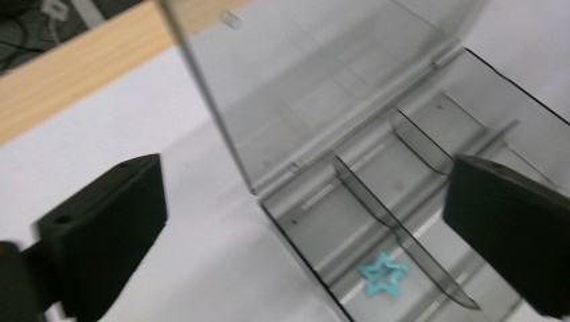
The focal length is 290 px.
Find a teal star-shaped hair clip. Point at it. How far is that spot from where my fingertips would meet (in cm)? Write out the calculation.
Where the fingertips would meet: at (311, 166), depth ≈ 11.2 cm
Teal star-shaped hair clip: at (382, 273), depth ≈ 19.0 cm
Ahead = object depth - fingertip depth = 19.0 - 11.2 = 7.8 cm
Right of the fingertips ≈ 5.3 cm
Down from the fingertips ≈ 7.1 cm
Total distance = √(ahead² + right² + down²) = √(7.8² + 5.3² + 7.1²) = 11.8 cm
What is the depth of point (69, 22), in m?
1.155
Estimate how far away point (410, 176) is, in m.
0.216
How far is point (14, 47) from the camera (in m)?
1.105
